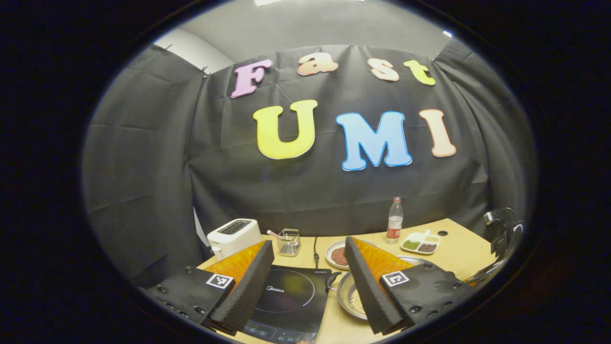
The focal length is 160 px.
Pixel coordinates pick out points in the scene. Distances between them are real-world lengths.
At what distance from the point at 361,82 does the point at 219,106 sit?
34.88 inches

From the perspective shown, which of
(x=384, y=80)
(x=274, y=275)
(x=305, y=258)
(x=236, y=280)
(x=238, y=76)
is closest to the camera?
(x=236, y=280)

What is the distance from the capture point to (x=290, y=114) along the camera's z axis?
28.42 inches

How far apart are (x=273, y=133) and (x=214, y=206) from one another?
0.620 metres

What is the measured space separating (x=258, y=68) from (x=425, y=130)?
3.696ft

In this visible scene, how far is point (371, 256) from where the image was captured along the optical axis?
0.099m

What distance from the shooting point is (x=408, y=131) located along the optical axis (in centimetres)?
61.7

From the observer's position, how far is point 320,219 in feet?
2.389

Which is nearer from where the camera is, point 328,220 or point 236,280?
point 236,280

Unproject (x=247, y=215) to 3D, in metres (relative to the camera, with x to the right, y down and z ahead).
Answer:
(-0.330, 0.259, 0.786)

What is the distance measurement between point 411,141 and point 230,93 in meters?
1.126

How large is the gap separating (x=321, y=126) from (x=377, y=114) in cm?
29.6

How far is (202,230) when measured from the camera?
82.9 cm

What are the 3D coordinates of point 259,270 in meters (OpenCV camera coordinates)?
(-0.036, 0.084, 0.093)

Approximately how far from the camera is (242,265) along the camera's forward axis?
0.294 ft

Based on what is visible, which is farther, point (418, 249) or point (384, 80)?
point (384, 80)

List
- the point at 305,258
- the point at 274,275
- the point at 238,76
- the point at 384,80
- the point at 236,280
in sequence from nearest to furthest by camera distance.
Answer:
the point at 236,280 → the point at 274,275 → the point at 305,258 → the point at 384,80 → the point at 238,76

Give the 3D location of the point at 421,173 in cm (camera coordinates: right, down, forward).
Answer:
(58.7, -1.1, 61.1)

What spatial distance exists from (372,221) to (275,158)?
0.603 m

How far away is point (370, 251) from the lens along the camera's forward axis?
108 millimetres

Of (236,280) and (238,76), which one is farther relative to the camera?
(238,76)

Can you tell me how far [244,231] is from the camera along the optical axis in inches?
19.99

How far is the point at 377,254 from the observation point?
9.9 centimetres
